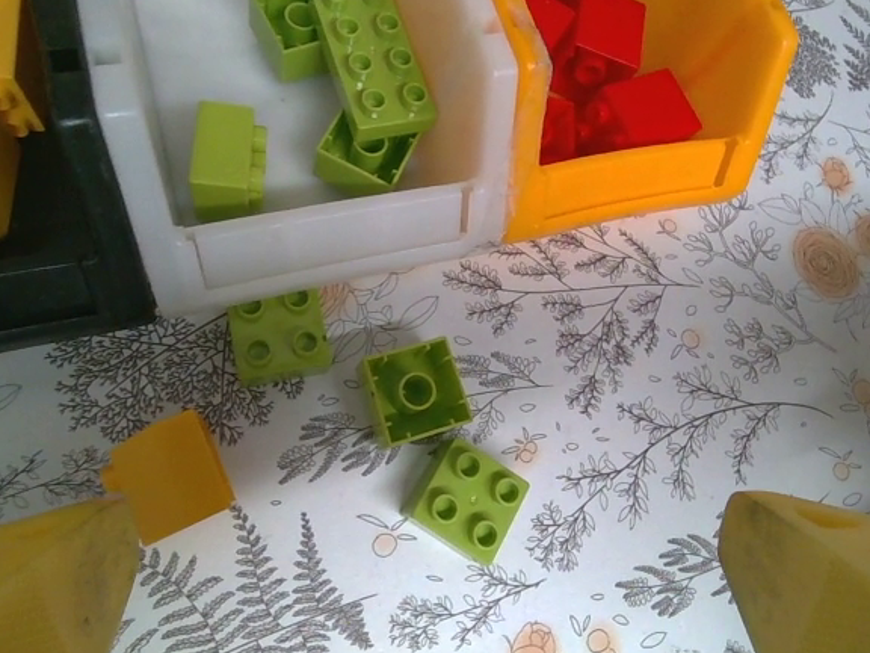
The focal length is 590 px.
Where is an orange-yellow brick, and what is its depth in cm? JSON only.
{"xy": [166, 469], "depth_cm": 17.0}
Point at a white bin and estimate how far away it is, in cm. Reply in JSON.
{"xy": [171, 43], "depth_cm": 24.1}
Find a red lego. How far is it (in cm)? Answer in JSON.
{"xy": [644, 111], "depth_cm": 24.8}
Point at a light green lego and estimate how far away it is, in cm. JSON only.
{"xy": [465, 499], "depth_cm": 19.9}
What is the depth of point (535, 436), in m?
0.23
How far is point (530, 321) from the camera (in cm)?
24.6
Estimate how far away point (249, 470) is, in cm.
20.4
